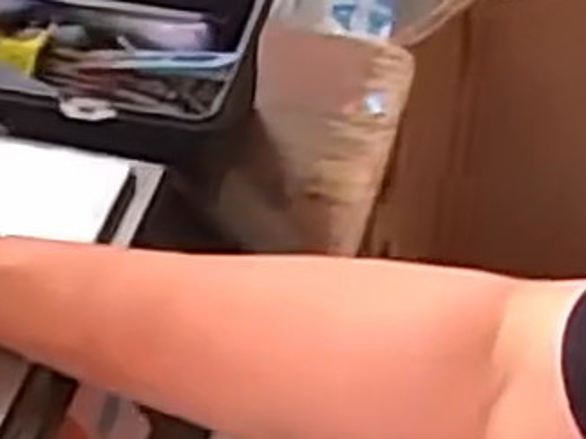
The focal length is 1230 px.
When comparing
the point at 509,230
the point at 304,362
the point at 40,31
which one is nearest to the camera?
the point at 304,362

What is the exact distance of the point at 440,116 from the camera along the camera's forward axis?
81.9 centimetres

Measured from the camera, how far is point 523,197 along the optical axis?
823 mm

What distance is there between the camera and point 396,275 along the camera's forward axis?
474mm

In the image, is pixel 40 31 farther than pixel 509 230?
No

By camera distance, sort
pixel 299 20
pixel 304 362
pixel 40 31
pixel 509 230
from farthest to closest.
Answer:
pixel 299 20 → pixel 509 230 → pixel 40 31 → pixel 304 362

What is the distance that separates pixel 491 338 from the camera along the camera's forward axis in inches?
17.68

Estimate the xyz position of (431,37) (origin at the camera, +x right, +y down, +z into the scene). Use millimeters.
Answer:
(92, -122, 833)

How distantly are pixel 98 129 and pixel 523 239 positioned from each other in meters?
0.351

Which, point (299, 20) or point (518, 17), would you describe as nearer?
point (518, 17)

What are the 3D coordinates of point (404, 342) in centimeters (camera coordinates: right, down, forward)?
(4.0, 4.5, 45.2)

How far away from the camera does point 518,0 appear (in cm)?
86.0

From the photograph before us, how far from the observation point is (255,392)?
45.9cm

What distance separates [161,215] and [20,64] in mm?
126

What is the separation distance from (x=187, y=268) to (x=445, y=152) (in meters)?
0.385

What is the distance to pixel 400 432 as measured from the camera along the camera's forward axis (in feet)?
1.493

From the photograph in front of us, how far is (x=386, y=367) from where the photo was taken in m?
0.453

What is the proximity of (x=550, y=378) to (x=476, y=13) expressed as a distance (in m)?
0.469

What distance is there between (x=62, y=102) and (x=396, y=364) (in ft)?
0.729

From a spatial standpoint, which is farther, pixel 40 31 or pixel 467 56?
pixel 467 56

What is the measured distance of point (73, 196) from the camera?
56.1 cm

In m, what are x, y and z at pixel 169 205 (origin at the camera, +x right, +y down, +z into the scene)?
(-0.058, -0.007, 0.570)

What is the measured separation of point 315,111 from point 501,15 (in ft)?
0.647
